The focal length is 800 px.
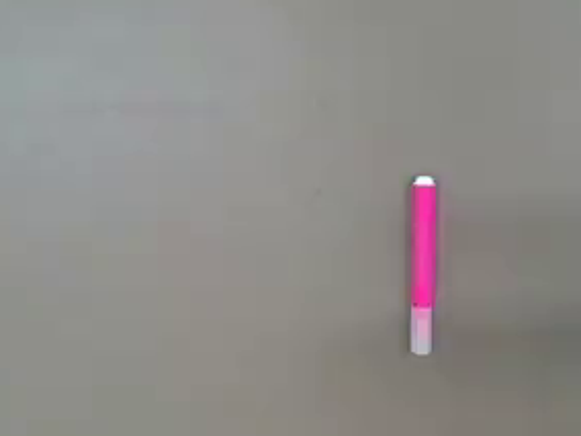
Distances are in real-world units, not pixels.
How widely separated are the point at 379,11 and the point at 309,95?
78 mm

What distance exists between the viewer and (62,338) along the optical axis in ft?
2.005

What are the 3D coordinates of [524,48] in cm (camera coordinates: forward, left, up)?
(57.6, -17.0, 12.3)

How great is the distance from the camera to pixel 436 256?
0.592 meters

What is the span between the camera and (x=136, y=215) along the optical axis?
600 millimetres

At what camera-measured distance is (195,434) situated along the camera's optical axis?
613 millimetres

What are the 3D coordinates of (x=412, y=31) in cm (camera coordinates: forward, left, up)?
(57.8, -8.8, 13.4)

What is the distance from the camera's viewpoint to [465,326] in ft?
1.954

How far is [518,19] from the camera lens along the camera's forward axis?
0.574 meters

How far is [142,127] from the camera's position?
23.38 inches

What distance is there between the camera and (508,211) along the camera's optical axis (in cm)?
58.6

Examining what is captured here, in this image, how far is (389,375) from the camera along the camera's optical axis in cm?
60.2

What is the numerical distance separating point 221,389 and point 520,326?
0.767 feet

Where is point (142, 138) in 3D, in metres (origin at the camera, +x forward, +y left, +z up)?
(0.595, 0.108, 0.058)

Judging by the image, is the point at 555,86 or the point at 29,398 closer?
the point at 555,86

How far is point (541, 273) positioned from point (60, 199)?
36.4 centimetres

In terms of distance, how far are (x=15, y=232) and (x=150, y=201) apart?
10.5cm

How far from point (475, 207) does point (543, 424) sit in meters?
0.178

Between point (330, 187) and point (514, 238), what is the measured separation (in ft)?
0.469
